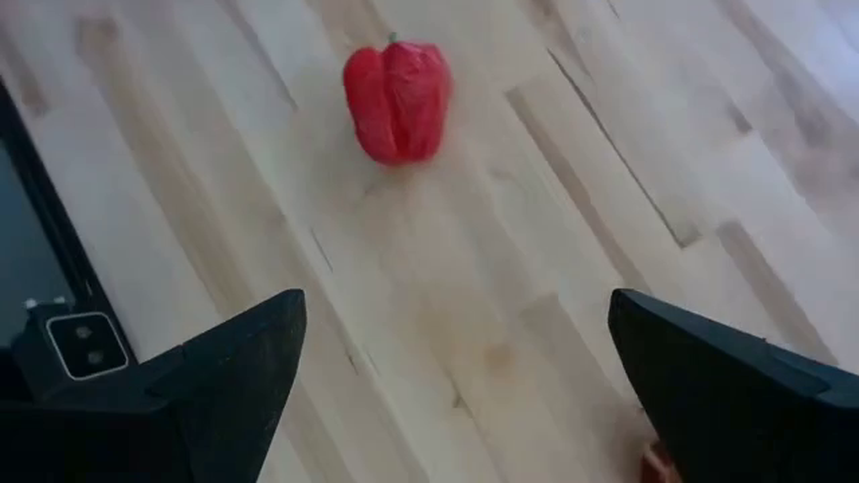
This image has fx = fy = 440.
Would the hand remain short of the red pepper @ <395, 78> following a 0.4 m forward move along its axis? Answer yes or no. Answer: No.
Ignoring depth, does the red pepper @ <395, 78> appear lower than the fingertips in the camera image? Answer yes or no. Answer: No.
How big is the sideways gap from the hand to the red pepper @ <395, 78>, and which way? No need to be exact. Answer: Estimate: 3 cm to the left.
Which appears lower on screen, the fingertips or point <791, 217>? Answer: In the picture, the fingertips appear lower than point <791, 217>.
